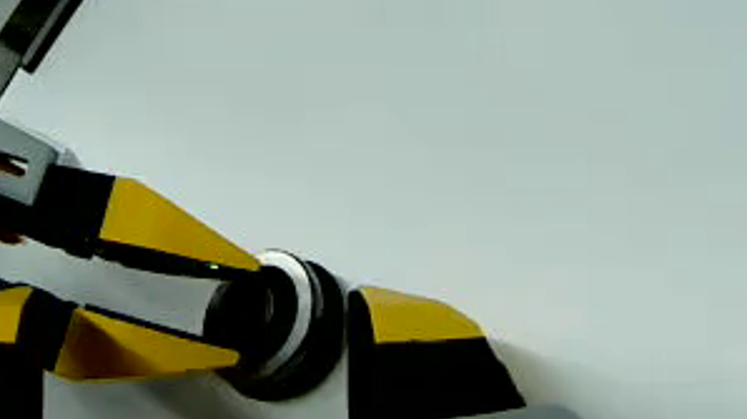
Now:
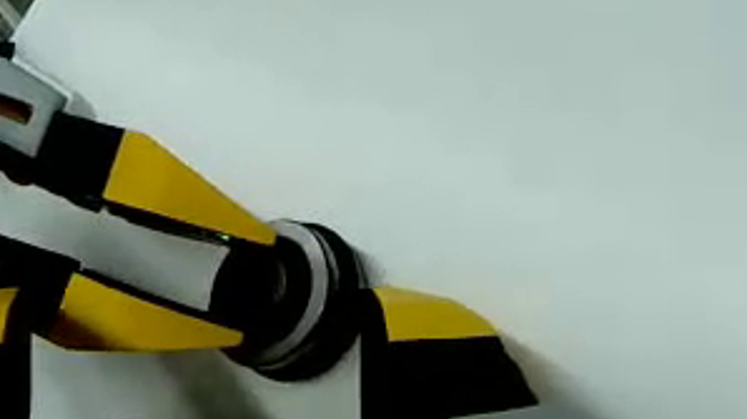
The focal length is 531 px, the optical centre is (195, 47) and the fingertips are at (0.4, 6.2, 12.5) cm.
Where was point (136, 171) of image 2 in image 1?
[129, 212]
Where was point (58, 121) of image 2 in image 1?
[52, 172]
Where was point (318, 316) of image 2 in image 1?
[305, 331]
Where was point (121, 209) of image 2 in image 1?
[115, 250]
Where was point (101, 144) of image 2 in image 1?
[94, 190]
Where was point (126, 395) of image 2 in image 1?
out of view
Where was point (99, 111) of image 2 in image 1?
[88, 165]
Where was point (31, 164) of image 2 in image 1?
[28, 212]
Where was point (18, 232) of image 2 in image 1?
[17, 277]
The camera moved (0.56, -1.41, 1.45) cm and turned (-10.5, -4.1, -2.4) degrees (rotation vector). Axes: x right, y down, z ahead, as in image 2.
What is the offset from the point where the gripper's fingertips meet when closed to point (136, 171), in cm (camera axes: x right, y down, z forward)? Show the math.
In image 1: (129, 212)
Lens distortion: small
With the camera's turn undone = (129, 212) rotated by (10.5, 4.1, 2.4) degrees = (165, 107)
Parallax in y = 107 - 171 = -64 px
Pixels from centre = 107 - 47 = 60 px
Depth = (focal length * move down - pixels from centre * move ahead) / parallax = (531 * (-1.41) - 60 * 1.45) / (-64) = (-748.71 - 87) / (-64) = -835.71 / (-64) = 13.1 cm
Right of the camera = (x - centre x) * depth / focal length = (136 - 195) * 13.1 / 531 = -1.5 cm
Down from the camera = (y - centre y) * depth / focal length = (171 - 47) * 13.1 / 531 = 3.1 cm
Offset = (right, down, depth) - fingertips = (-1.5, 3.1, 13.1) - (0.4, 6.2, 12.5) = (-1.9, -3.1, 0.6) cm
Is that point where the fingertips would close? no
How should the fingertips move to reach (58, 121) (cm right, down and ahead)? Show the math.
In image 1: (52, 172)
Lens distortion: small
With the camera's turn undone = (52, 172) rotated by (10.5, 4.1, 2.4) degrees = (92, 66)
Parallax in y = 66 - 121 = -55 px
Pixels from centre = 66 - 47 = 19 px
Depth = (focal length * move down - pixels from centre * move ahead) / parallax = (531 * (-1.41) - 19 * 1.45) / (-55) = (-748.71 - 27.55) / (-55) = -776.26 / (-55) = 14.1 cm
Right of the camera = (x - centre x) * depth / focal length = (58 - 195) * 14.1 / 531 = -3.6 cm
Down from the camera = (y - centre y) * depth / focal length = (121 - 47) * 14.1 / 531 = 2.0 cm
Offset = (right, down, depth) - fingertips = (-3.6, 2.0, 14.1) - (0.4, 6.2, 12.5) = (-4.0, -4.2, 1.6) cm
Is that point where the fingertips would close? no
